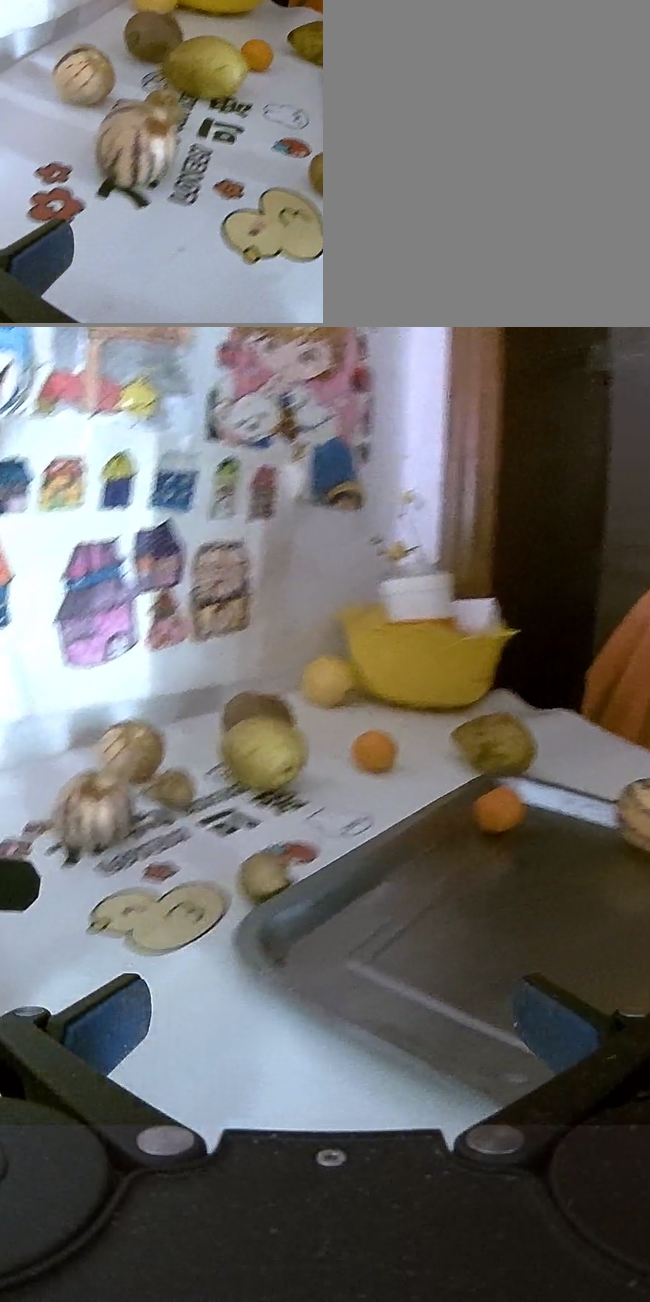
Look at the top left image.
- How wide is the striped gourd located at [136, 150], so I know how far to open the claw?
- ~4.5 centimetres
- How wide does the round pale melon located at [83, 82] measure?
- ~4.7 centimetres
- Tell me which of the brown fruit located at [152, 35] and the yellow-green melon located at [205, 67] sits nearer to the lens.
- The yellow-green melon
